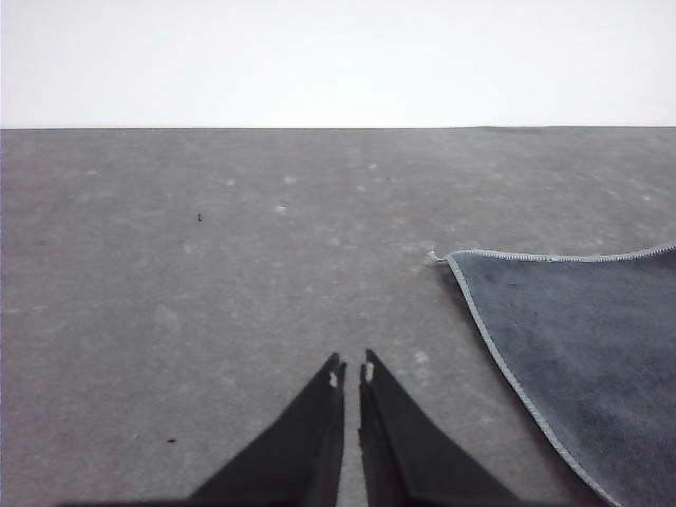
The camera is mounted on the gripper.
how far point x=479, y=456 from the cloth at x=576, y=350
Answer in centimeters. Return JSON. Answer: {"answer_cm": 12}
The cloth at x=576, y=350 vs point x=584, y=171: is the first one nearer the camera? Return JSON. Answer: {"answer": true}
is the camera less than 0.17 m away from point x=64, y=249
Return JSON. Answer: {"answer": false}
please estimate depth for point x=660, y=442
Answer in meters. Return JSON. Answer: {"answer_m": 0.25}
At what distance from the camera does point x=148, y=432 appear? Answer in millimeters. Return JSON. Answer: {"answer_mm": 249}
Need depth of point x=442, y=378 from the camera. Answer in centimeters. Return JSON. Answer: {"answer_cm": 30}
